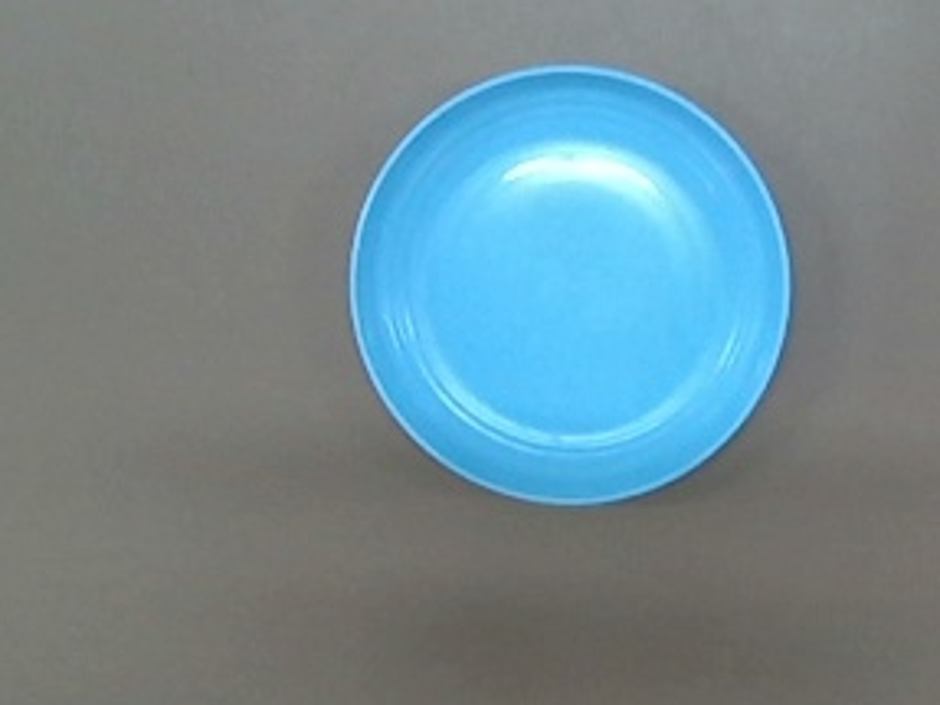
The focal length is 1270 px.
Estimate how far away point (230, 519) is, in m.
0.619
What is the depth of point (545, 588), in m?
0.621
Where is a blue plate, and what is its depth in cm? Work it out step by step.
Pixel: (571, 273)
Edges: (569, 67), (569, 503)
Apparent size = 503 - 67 = 436 px
Physical size ≈ 19.7 cm
Depth = focal length · physical size / apparent size = 1270 · 19.7 / 436 = 57.4 cm
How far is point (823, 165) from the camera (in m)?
0.584
